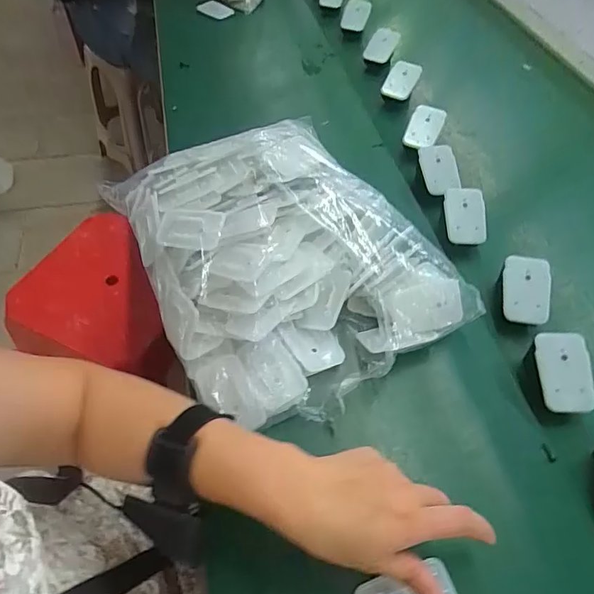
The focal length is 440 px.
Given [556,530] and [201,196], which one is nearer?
[556,530]

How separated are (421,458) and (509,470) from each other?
0.072m

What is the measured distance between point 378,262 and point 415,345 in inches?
3.30

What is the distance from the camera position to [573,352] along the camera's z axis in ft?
1.315

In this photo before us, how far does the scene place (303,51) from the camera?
78.7 cm

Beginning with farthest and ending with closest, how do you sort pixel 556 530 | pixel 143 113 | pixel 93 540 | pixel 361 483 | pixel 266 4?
pixel 143 113, pixel 266 4, pixel 93 540, pixel 556 530, pixel 361 483

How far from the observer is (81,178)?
56.53 inches

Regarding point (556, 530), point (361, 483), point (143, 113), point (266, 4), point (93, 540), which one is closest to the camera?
point (361, 483)

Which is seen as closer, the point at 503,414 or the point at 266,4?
the point at 503,414

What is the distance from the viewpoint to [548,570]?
33.1 centimetres

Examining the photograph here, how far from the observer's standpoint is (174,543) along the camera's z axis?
0.952 feet

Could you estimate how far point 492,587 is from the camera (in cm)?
32.0

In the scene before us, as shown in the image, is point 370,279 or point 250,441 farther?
point 370,279

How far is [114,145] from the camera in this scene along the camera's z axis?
4.796 ft

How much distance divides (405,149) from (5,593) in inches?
23.59

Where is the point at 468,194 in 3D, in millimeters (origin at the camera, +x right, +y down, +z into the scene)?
(189, -113, 507)

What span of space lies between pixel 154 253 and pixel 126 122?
116.9cm

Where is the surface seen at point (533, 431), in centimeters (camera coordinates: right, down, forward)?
(20.2, 11.6, 38.8)

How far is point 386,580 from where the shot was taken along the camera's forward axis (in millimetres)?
313

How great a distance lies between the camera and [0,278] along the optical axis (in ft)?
4.138

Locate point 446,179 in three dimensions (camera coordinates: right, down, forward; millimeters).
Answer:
(173, -135, 530)

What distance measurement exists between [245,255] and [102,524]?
0.295m

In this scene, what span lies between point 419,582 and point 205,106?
976mm
